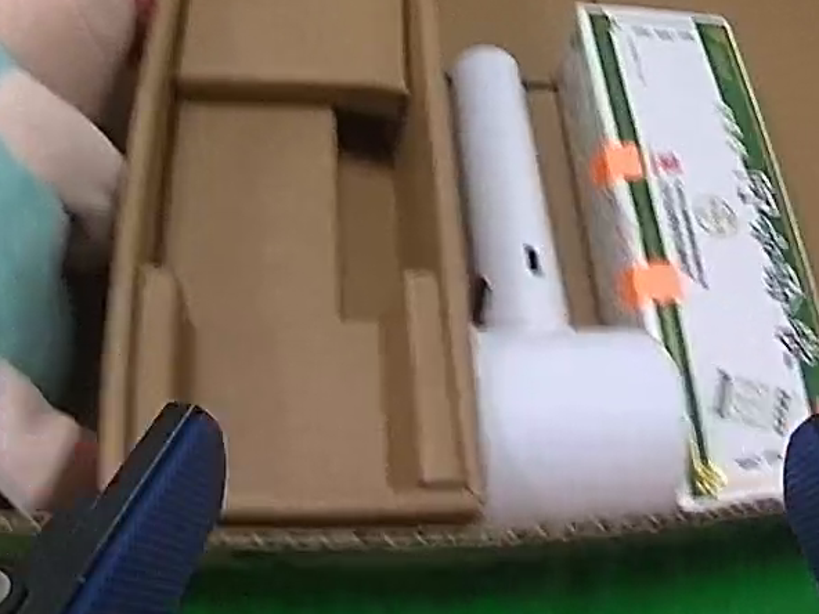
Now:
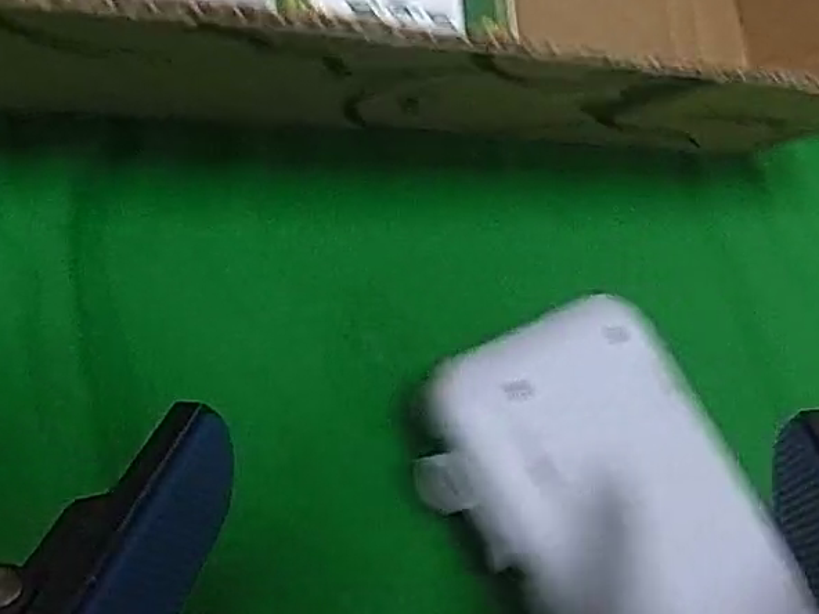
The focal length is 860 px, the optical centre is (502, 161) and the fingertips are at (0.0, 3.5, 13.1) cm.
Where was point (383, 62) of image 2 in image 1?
[771, 515]
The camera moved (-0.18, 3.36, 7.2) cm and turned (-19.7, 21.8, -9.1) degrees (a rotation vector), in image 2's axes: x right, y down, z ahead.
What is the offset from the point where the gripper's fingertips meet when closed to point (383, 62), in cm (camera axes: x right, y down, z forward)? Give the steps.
In image 1: (771, 515)
Lens distortion: too large to triangulate
Estimated depth ≈ 13.9 cm
Right of the camera = (x - centre x) × depth / focal length = (383 - 502) × 13.9 / 860 = -1.9 cm
Down from the camera = (y - centre y) × depth / focal length = (62 - 161) × 13.9 / 860 = -1.6 cm
From the fingertips = (right, down, depth) - fingertips = (-1.9, -1.6, 13.9) - (0.0, 3.5, 13.1) = (-1.9, -5.1, 0.8) cm
Between the fingers? no
